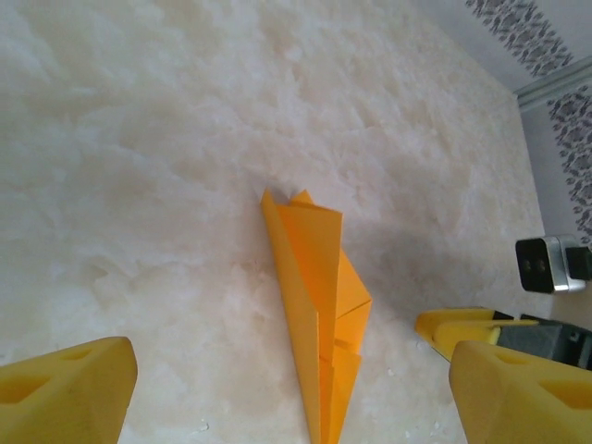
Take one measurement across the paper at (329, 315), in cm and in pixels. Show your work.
Physical size ≈ 15.5 cm
Opposite edges: (303, 191), (348, 403)
Apparent size = √((348 - 303)² + (403 - 191)²) = 217 px
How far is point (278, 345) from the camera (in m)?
0.26
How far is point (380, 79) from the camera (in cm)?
42.8
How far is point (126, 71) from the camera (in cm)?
23.4
